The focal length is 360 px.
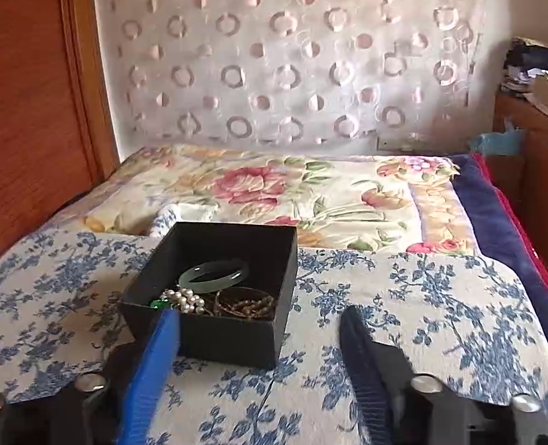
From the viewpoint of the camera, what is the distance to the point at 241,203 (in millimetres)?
1130

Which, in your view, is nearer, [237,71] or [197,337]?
[197,337]

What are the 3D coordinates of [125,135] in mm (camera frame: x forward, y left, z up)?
(2274, 1029, 609)

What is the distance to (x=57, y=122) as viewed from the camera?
1103mm

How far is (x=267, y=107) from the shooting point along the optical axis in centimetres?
206.7

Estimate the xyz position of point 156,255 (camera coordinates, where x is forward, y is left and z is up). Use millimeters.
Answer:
(320, 110, -31)

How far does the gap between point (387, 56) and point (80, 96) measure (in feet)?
5.242

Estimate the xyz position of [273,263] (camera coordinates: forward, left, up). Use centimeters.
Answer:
(34.8, 0.0, -4.0)

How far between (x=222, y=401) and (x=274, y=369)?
0.161 ft

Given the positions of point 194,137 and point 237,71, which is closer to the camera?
point 237,71

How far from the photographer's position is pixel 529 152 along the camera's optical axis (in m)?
1.443

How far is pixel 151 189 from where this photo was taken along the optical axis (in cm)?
121.4

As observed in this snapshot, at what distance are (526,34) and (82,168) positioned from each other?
8.170 feet

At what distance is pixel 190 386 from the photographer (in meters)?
0.253

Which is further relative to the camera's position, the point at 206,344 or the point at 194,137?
the point at 194,137

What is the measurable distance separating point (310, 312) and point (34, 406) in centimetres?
27.4

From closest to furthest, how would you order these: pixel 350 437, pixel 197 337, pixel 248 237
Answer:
1. pixel 350 437
2. pixel 197 337
3. pixel 248 237

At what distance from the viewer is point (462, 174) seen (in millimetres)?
1203

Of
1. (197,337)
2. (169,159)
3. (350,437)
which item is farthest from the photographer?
(169,159)

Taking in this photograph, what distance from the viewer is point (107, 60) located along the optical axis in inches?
79.28

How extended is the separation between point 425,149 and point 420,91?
0.353 m

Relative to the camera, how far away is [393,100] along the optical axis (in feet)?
6.297

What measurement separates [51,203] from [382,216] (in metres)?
1.126
